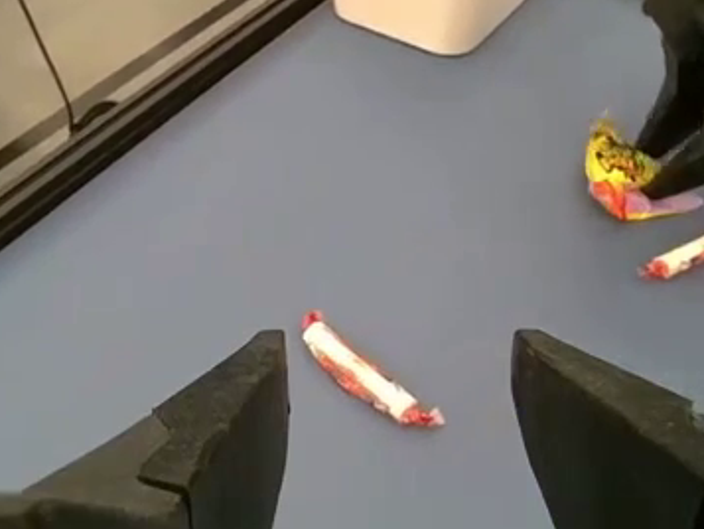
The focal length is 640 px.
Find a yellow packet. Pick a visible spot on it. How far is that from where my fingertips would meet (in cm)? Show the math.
Where the fingertips would meet: at (401, 370), depth ≈ 11.0 cm
Yellow packet: at (620, 166), depth ≈ 37.3 cm
Ahead = object depth − fingertip depth = 37.3 − 11.0 = 26.3 cm
Right of the fingertips ≈ 15.3 cm
Down from the fingertips ≈ -7.3 cm
Straight-line distance = √(ahead² + right² + down²) = √(26.3² + 15.3² + (-7.3)²) = 31.3 cm
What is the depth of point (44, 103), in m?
1.886
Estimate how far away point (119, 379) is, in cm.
30.0
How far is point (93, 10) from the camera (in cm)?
223.6
